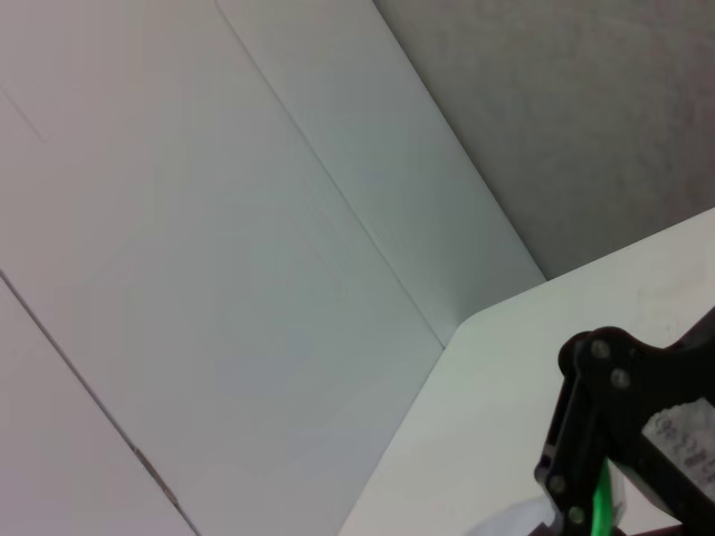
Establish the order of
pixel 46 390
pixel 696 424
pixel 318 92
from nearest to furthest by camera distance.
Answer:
pixel 696 424 < pixel 46 390 < pixel 318 92

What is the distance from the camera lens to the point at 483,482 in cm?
43.8

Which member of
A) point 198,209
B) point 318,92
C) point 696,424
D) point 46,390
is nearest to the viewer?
point 696,424

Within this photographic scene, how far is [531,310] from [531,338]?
0.214 ft

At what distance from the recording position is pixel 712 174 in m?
0.711

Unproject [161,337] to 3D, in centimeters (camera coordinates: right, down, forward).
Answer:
(-12.6, 4.5, 45.8)

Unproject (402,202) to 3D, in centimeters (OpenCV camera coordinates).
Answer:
(5.6, -7.3, 72.2)

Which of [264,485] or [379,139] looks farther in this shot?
[379,139]

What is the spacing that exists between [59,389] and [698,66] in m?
0.635

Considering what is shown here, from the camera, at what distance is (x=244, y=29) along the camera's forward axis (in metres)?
0.624

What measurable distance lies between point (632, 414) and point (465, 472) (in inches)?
12.35

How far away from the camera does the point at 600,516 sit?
6.42 inches

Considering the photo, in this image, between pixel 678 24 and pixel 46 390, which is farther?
pixel 678 24

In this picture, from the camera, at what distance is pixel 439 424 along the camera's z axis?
0.553 meters

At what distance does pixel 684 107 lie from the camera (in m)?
0.695

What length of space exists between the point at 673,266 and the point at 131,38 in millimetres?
460

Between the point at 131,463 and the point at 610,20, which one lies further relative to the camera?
the point at 610,20

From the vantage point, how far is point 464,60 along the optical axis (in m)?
0.798

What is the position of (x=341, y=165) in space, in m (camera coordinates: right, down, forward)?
(-0.008, -0.103, 0.664)

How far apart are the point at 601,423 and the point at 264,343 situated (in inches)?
14.92

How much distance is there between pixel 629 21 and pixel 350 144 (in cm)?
30.2

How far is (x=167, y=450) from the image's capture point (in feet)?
1.431

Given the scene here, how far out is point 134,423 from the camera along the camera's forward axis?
0.426m
